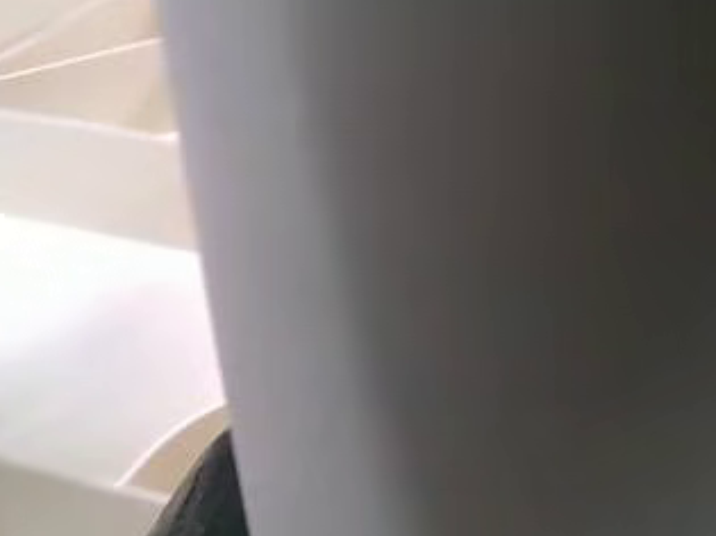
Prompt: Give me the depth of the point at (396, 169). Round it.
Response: 2 in from the camera.

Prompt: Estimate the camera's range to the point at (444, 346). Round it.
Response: Its depth is about 2 in.

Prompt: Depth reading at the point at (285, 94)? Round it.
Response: The point at (285, 94) sits about 2 in away.

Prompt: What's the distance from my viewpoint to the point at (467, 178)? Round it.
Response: It's roughly 2 in from the lens.

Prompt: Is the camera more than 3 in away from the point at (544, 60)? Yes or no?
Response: No

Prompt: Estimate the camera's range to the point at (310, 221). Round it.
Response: The depth is 2 in.

